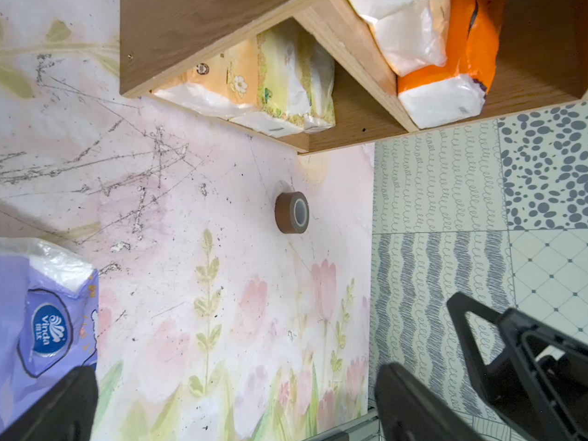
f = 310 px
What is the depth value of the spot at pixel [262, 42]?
About 31.1 cm
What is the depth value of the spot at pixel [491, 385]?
About 28.5 cm
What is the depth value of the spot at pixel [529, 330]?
About 22.9 cm
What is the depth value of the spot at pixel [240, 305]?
About 37.4 cm
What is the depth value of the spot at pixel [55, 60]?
About 19.7 cm
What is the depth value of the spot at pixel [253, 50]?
About 30.1 cm
